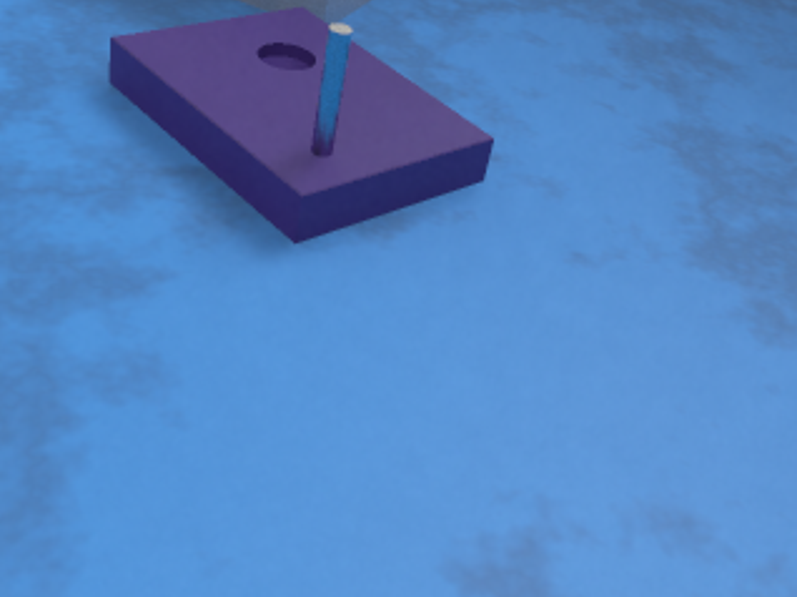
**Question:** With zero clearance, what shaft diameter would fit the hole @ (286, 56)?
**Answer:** 20 mm

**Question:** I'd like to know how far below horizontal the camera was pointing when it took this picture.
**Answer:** 37°

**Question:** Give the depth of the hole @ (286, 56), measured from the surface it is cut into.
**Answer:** 5 mm

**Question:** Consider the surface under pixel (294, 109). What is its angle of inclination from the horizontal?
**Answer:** 0°

